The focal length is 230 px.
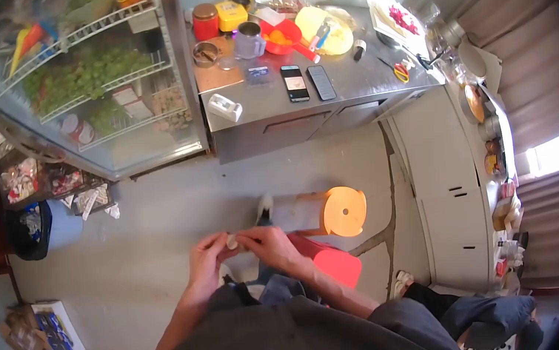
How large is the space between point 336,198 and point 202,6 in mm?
1066

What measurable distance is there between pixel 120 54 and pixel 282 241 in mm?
641

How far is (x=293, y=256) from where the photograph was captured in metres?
0.430

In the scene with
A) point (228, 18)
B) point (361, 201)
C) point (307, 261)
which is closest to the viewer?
point (307, 261)

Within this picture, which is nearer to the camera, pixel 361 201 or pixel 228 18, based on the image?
pixel 228 18

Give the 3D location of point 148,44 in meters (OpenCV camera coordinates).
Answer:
(-0.857, -0.875, 1.161)

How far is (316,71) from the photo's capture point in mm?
849

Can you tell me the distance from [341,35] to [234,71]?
551mm

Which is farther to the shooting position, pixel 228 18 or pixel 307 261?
pixel 228 18

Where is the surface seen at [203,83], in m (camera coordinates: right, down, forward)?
(-0.267, -0.326, 0.738)

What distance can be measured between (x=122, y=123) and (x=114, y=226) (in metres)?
0.886

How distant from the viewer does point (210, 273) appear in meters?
0.412

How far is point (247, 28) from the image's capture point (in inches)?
27.29

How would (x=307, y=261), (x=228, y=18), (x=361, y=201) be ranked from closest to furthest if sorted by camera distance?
(x=307, y=261)
(x=228, y=18)
(x=361, y=201)

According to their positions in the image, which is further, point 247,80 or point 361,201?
point 361,201

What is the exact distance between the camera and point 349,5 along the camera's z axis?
0.991 meters

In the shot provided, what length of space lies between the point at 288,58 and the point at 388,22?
0.562 m

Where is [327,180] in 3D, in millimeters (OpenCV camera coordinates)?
(366, 47, 1719)

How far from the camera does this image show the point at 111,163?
3.249 ft

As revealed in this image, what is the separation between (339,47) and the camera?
893 mm

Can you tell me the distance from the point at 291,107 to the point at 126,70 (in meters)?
0.572

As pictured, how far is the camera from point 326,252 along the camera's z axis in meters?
1.069

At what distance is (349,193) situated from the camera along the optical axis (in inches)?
45.72
